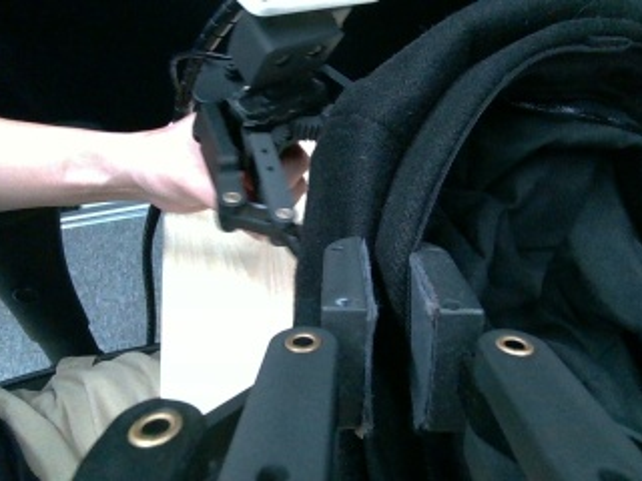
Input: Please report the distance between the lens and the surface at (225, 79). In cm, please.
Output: 21.4
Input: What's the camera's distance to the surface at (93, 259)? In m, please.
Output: 1.159
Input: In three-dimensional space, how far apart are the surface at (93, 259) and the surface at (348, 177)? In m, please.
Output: 1.218
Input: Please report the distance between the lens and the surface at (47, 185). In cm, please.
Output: 30.1
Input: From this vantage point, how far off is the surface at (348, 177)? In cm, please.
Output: 10.0
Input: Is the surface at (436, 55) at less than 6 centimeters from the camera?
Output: nope
